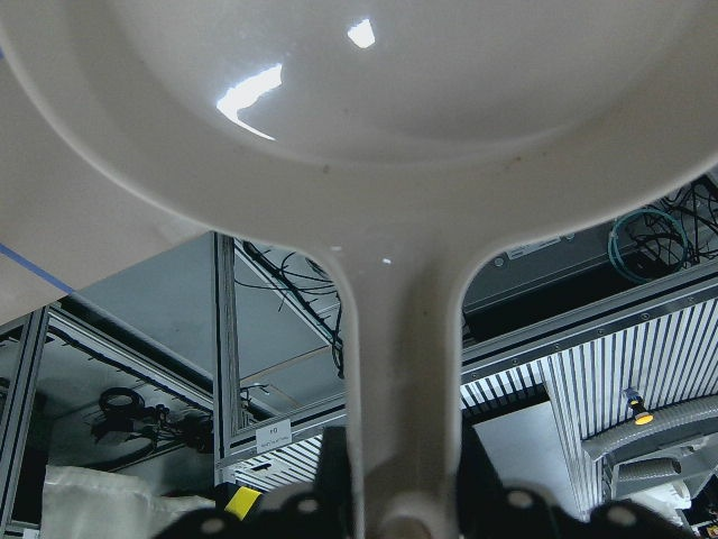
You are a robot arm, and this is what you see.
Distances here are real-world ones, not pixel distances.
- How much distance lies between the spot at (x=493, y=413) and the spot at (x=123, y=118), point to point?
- roughly 105.7 centimeters
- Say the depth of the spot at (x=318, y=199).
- roughly 17.6 centimeters
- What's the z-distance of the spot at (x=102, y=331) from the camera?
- roughly 187.7 centimeters
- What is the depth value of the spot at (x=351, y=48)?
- roughly 18.7 centimeters
